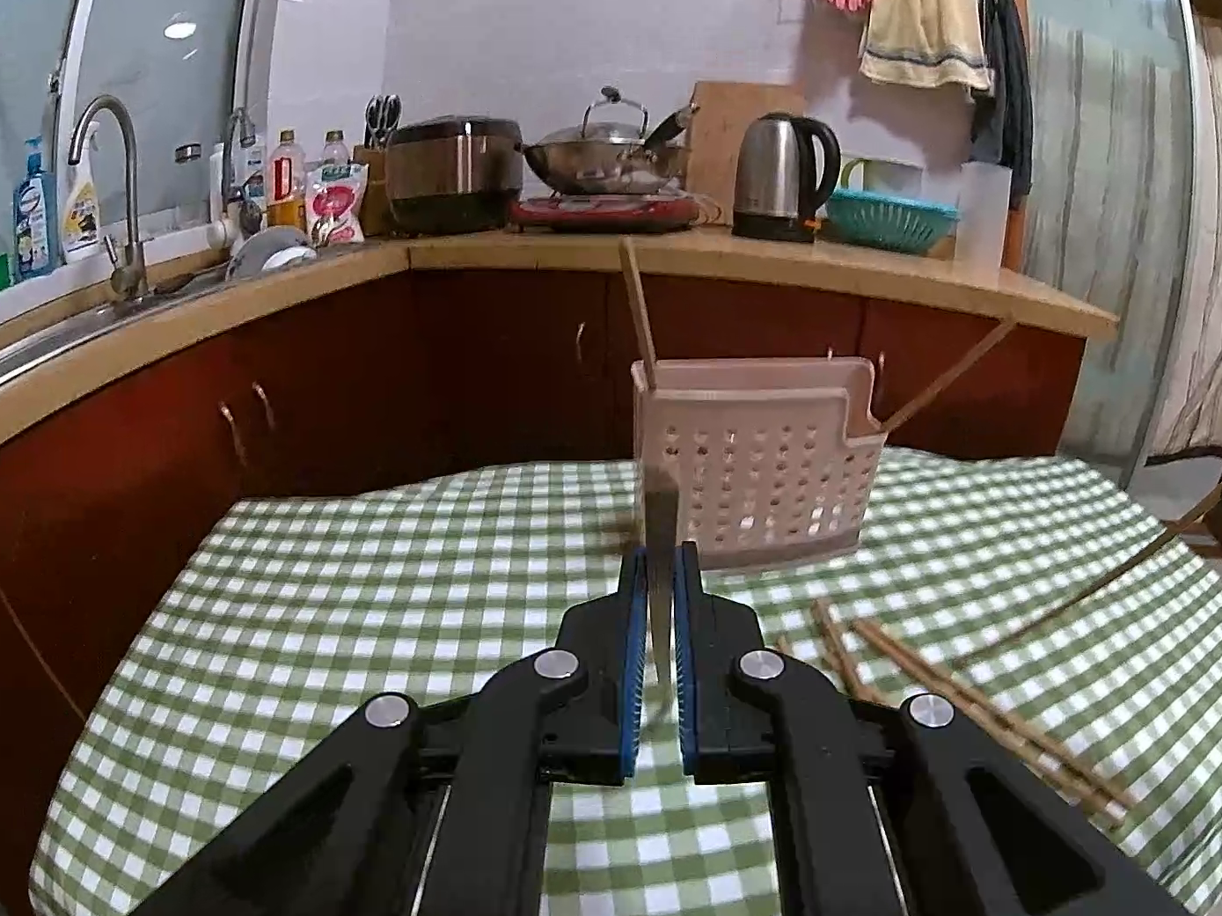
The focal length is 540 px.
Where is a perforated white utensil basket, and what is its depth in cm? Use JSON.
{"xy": [771, 447], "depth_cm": 35.0}
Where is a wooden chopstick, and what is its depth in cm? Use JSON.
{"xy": [1010, 729], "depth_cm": 24.3}
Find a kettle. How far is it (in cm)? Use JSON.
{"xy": [780, 193], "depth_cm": 83.3}
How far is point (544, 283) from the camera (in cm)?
77.7
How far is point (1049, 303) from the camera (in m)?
0.60
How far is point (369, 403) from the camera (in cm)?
76.7
